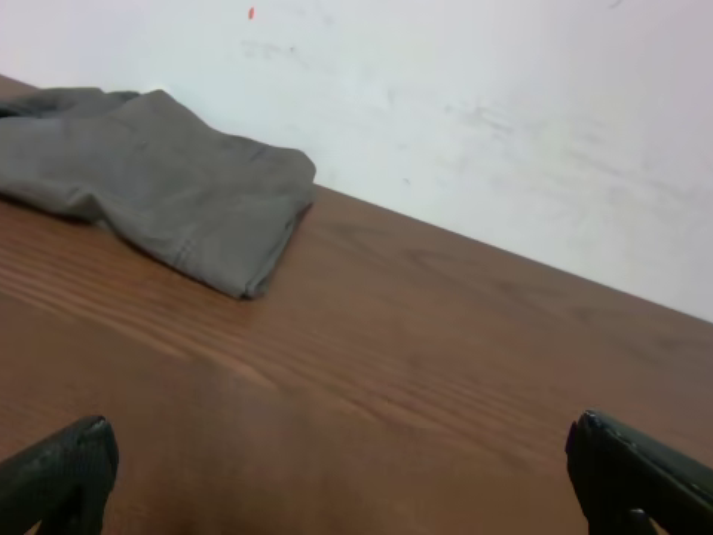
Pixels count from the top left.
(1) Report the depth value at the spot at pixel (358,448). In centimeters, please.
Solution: about 29.9 cm
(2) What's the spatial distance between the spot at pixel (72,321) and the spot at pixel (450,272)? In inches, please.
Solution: about 14.4 in
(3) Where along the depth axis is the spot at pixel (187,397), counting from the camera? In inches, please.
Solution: about 11.4 in
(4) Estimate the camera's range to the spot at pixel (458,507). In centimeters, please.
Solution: about 28.7 cm
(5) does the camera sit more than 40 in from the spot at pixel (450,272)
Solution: no
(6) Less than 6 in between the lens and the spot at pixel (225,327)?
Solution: no
